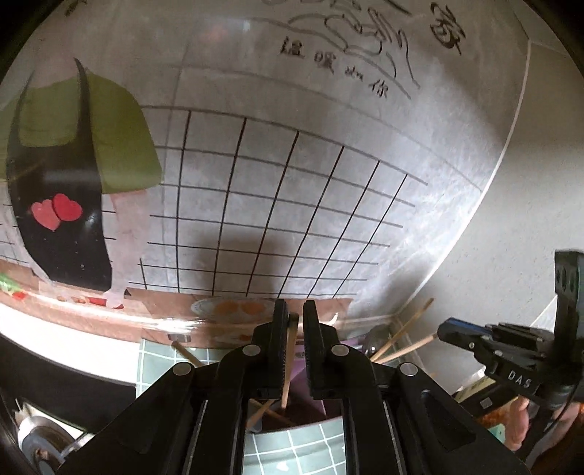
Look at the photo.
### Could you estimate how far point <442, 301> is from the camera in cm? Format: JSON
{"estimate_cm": 31.2}

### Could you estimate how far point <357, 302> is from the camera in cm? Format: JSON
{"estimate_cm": 33.3}

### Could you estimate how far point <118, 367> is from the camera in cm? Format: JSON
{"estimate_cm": 21.0}

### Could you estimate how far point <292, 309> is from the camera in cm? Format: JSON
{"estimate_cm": 29.8}

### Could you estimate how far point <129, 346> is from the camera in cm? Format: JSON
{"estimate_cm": 24.2}

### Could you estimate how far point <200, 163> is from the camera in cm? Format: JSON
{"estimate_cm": 14.9}

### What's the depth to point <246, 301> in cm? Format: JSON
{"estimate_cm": 26.4}

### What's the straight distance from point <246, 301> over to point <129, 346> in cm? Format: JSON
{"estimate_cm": 20.3}

